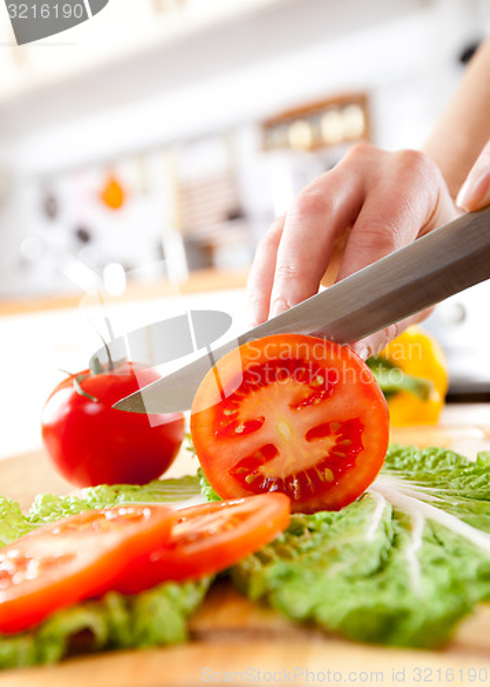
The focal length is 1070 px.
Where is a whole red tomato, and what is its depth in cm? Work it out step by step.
Position in the image: (107, 430)
Edge pixels: (44, 408), (177, 452)
Span in pixels = √((177 - 44)² + (452 - 408)²) = 140 px
True span ≈ 7.6 cm
Depth = focal length × true span / span in pixels = 1070 × 7.6 / 140 = 58.1 cm
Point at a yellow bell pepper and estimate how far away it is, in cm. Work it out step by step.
Position in the image: (412, 378)
Edge pixels: (409, 327), (416, 423)
Span in pixels = √((416 - 409)² + (423 - 327)²) = 96 px
True span ≈ 6.3 cm
Depth = focal length × true span / span in pixels = 1070 × 6.3 / 96 = 70.2 cm
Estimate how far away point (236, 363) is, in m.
0.471
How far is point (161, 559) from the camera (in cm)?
40.8
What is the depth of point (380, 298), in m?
0.478
